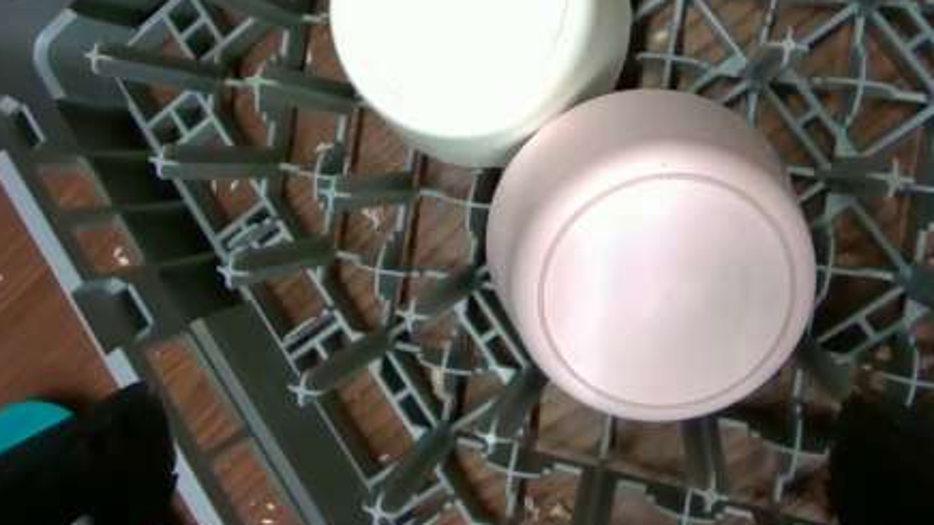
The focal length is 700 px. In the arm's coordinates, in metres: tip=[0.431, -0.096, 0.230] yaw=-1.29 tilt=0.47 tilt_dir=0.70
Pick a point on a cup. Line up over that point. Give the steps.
Cup: pixel (650, 256)
Spot straight below the gripper: (582, 279)
Gap right in the picture ≈ 0.021 m
Gap up in the picture ≈ 0.008 m
Picture right, in the arm's axes = (cos(yaw), sin(yaw)) = (cos(-1.29), sin(-1.29)) = (0.277, -0.961)
Picture up, in the arm's axes = (-sin(yaw), cos(yaw)) = (0.961, 0.277)
Move = gap right × picture right + gap up × picture up = 0.021 × (0.277, -0.961) + 0.008 × (0.961, 0.277) = (0.014, -0.018) m
Goal = tip + move = (0.431, -0.096) + (0.014, -0.018) = (0.445, -0.114) m
Distance to move = √(0.014² + (-0.018)²) = 0.023 m
Lined up before moving (within 0.02 m)? 0.023 ≥ 0.02, so no
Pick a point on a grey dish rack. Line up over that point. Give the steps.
Grey dish rack: pixel (136, 54)
Spot straight below the gripper: (582, 279)
Gap right in the picture ≈ -0.194 m
Gap up in the picture ≈ 0.082 m
Picture right, in the arm's axes = (cos(yaw), sin(yaw)) = (cos(-1.29), sin(-1.29)) = (0.277, -0.961)
Picture up, in the arm's axes = (-sin(yaw), cos(yaw)) = (0.961, 0.277)
Move = gap right × picture right + gap up × picture up = -0.194 × (0.277, -0.961) + 0.082 × (0.961, 0.277) = (0.025, 0.209) m
Goal = tip + move = (0.431, -0.096) + (0.025, 0.209) = (0.456, 0.113) m
Distance to move = √(0.025² + 0.209²) = 0.210 m
Lined up before moving (within 0.02 m)? 0.210 ≥ 0.02, so no
